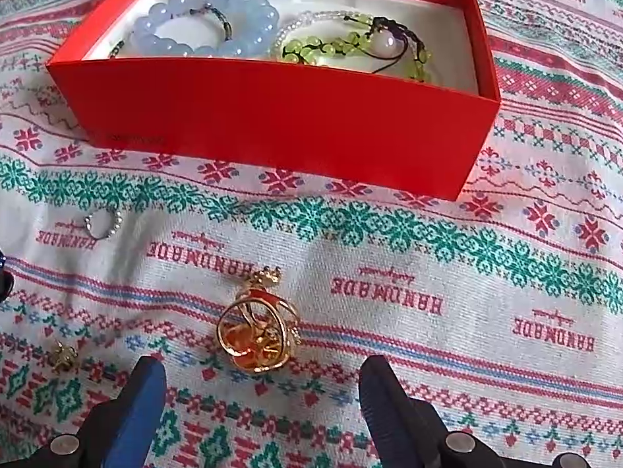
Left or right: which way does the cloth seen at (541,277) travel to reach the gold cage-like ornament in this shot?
Left
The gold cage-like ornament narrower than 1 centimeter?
Nope
